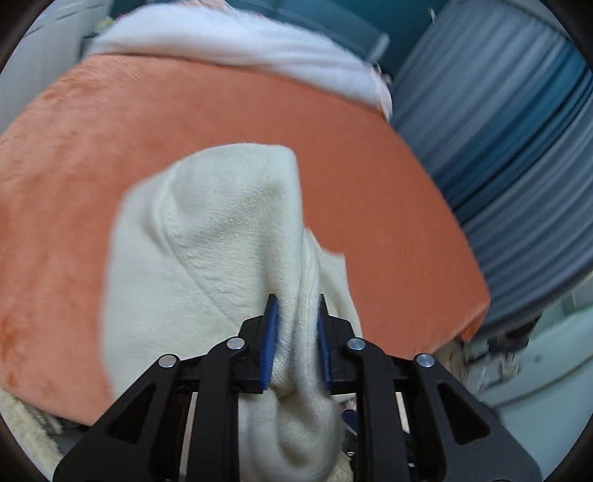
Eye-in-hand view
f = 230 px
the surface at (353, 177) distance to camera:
57.1 centimeters
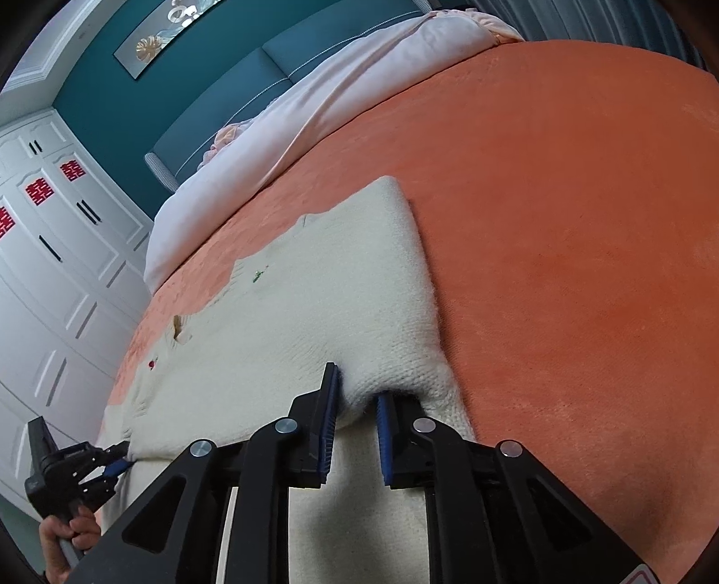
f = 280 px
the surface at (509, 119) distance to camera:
22.3 centimeters
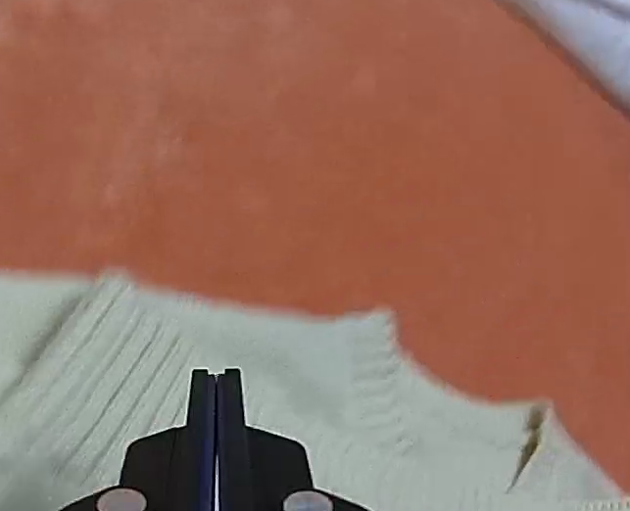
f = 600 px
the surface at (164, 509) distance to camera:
8.0 centimeters
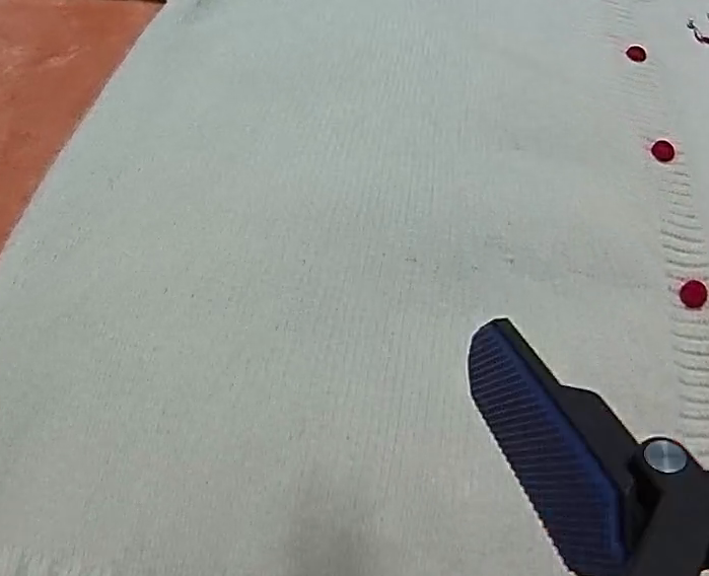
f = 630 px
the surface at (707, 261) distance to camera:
24.0 centimeters
